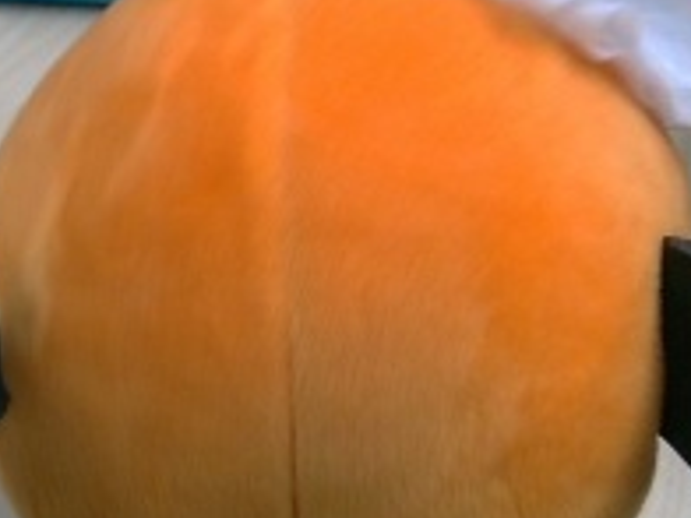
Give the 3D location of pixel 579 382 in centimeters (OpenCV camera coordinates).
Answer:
(2.3, 1.2, 8.2)

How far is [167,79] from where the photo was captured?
8.0 cm

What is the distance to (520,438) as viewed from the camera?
7.9 cm

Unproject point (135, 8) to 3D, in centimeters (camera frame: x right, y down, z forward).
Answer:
(-2.5, -3.0, 8.8)

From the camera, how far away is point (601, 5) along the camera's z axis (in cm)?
9.2

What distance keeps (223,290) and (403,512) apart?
0.028 metres

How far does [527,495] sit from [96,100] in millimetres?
62

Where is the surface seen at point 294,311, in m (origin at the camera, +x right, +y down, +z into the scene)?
(-0.005, 0.005, 0.077)

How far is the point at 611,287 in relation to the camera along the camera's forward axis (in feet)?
0.279

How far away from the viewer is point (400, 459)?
0.076m

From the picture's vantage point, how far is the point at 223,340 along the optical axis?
0.243 feet

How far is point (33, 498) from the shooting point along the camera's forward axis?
86mm

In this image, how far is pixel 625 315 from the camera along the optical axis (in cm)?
8.6

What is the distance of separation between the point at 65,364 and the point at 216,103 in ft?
0.106

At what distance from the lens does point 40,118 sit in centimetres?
9.0

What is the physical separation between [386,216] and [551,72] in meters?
0.027
